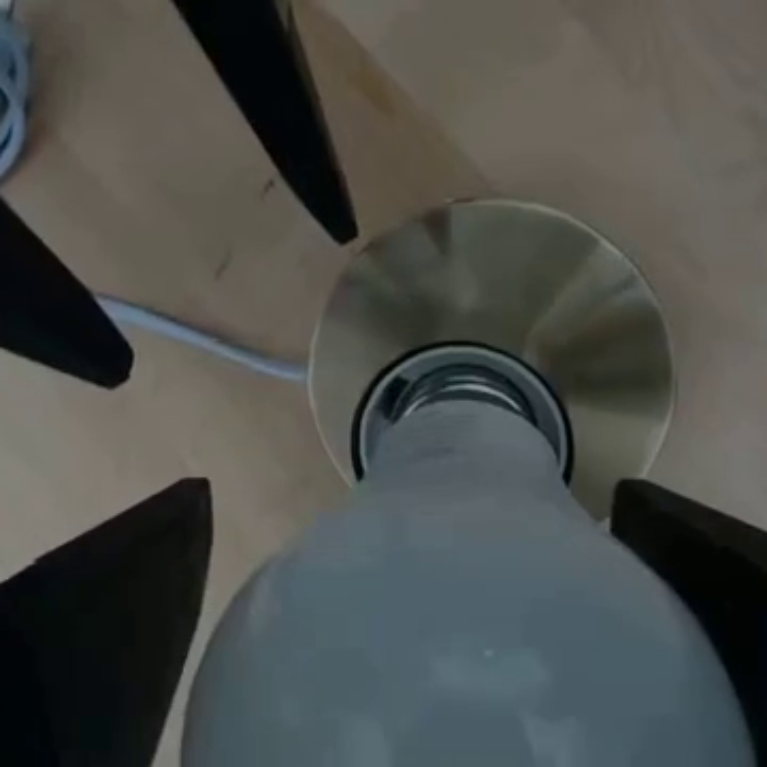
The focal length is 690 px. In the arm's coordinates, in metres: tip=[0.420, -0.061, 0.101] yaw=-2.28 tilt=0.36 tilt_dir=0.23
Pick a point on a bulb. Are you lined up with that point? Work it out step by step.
Bulb: pixel (461, 638)
Where the gripper would land: (418, 510)
Gap right in the image ≈ 0.015 m
Gap up in the image ≈ 0.006 m (measured in the arm's xy plane; from this camera angle, the point appears below the landing spot)
Image right, in the arm's axes = (cos(yaw), sin(yaw)) = (cos(-2.28), sin(-2.28)) = (-0.651, -0.759)
Image up, in the arm's axes = (-sin(yaw), cos(yaw)) = (0.759, -0.651)
Move = gap right × image right + gap up × image up = 0.015 × (-0.651, -0.759) + 0.006 × (0.759, -0.651) = (-0.005, -0.015) m
Goal = tip + move = (0.420, -0.061) + (-0.005, -0.015) = (0.415, -0.076) m
Distance to move = √((-0.005)² + (-0.015)²) = 0.016 m
Lined up (within 0.02 m)? 0.016 < 0.02, so yes
